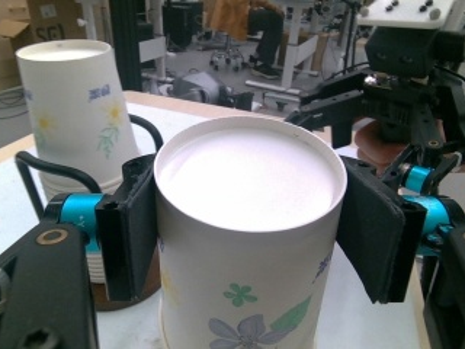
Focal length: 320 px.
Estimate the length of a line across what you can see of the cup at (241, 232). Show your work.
True size ≈ 5.0 cm
Endpoints: (159, 232), (336, 232)
Size in pixels = 336 - 159 = 177 px
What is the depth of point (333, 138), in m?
0.269
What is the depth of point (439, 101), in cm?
21.7
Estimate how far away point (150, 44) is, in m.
2.568
